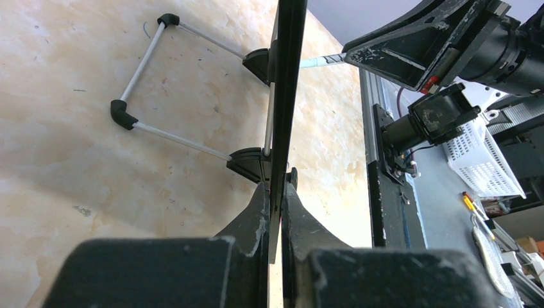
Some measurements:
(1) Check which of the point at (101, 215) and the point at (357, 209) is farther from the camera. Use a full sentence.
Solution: Between the point at (101, 215) and the point at (357, 209), the object deeper in the scene is the point at (357, 209).
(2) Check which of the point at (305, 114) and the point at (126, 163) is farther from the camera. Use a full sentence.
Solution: Between the point at (305, 114) and the point at (126, 163), the object deeper in the scene is the point at (305, 114).
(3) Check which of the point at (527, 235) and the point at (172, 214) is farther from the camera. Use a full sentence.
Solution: Between the point at (527, 235) and the point at (172, 214), the object deeper in the scene is the point at (527, 235).
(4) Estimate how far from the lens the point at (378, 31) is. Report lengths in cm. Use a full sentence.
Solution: The distance from the camera to the point at (378, 31) is 27.6 cm.
